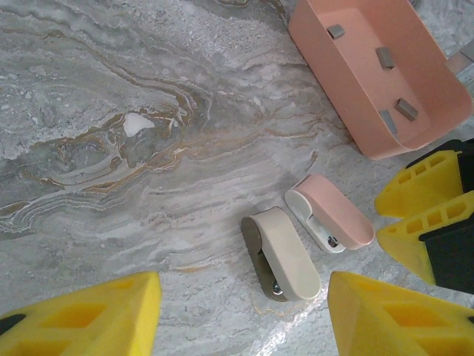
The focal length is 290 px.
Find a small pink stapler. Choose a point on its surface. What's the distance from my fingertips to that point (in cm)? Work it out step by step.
Where the fingertips would meet: at (244, 287), depth ≈ 9.3 cm
Small pink stapler: at (331, 219), depth ≈ 20.7 cm
Ahead = object depth - fingertip depth = 20.7 - 9.3 = 11.4 cm
Right of the fingertips ≈ 6.4 cm
Down from the fingertips ≈ -0.6 cm
Distance = √(ahead² + right² + down²) = √(11.4² + 6.4² + (-0.6)²) = 13.1 cm
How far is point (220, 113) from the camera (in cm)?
24.2
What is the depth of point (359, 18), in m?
0.335
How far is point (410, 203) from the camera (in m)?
0.213
